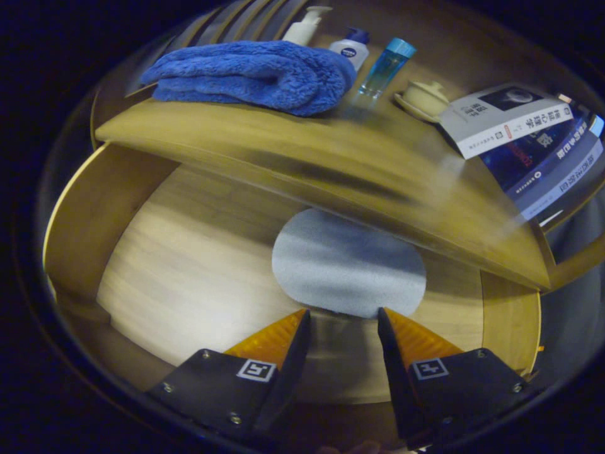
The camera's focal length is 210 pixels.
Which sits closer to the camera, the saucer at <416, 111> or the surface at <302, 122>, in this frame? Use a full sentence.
Between the saucer at <416, 111> and the surface at <302, 122>, the one closer to the camera is the surface at <302, 122>.

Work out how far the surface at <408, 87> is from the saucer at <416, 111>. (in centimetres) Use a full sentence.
Between the surface at <408, 87> and the saucer at <416, 111>, the distance is 5.6 cm.

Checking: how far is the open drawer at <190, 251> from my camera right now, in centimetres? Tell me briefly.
The open drawer at <190, 251> sits 16.9 cm from the camera.

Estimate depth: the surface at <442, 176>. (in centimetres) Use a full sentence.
The surface at <442, 176> lies at roughly 13.6 cm from the camera.

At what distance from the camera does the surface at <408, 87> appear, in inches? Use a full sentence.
The surface at <408, 87> appears at a camera distance of 8.6 in.

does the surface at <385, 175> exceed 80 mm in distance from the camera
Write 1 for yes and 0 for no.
1

